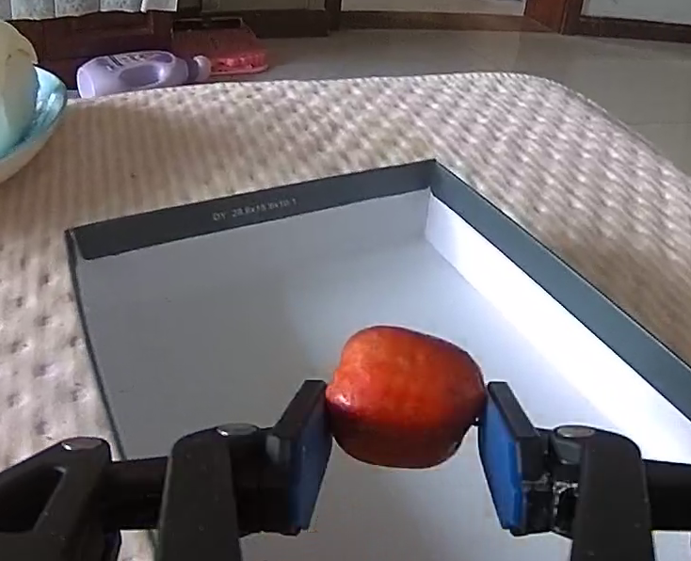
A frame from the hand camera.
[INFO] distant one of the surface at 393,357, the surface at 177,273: the surface at 177,273
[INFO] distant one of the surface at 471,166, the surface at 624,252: the surface at 471,166
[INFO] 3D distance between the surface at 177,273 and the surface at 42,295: 6.6 centimeters
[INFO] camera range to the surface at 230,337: 27.5 centimeters
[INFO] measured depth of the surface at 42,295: 29.3 centimeters
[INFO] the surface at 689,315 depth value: 31.3 centimeters
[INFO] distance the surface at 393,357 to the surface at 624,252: 25.6 centimeters
